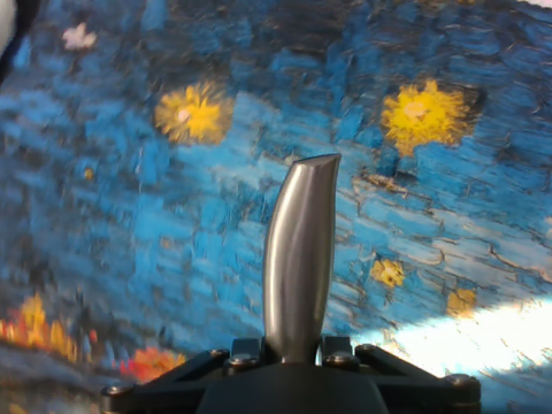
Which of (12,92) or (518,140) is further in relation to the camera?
(12,92)

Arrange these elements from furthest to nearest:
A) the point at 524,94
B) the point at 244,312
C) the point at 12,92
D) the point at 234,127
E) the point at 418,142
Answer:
the point at 12,92
the point at 244,312
the point at 234,127
the point at 418,142
the point at 524,94

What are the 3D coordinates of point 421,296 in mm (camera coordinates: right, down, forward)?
(106, 65, 373)

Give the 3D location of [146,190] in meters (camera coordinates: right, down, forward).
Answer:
(-0.107, -0.014, 0.436)

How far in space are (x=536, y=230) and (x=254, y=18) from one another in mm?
244

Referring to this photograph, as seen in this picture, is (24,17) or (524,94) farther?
(24,17)

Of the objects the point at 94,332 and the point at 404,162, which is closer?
the point at 404,162

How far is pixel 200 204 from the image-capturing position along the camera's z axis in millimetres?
421

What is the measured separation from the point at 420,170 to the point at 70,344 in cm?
35.9

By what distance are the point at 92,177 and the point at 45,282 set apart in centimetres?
11.8

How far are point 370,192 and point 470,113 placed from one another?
0.086 metres

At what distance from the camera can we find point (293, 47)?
0.368 m

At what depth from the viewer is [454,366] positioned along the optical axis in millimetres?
377

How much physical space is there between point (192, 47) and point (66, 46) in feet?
0.372

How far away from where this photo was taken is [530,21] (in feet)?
1.036

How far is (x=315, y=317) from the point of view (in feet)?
0.487

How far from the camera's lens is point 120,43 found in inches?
16.28

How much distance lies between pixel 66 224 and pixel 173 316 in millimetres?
126

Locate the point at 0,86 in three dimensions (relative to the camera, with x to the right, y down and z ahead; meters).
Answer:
(-0.237, -0.104, 0.461)

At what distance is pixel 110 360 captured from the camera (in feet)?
1.598

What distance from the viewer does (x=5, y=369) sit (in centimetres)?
53.6

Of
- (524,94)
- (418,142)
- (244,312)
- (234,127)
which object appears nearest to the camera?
(524,94)

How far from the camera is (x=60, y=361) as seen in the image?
20.00 inches
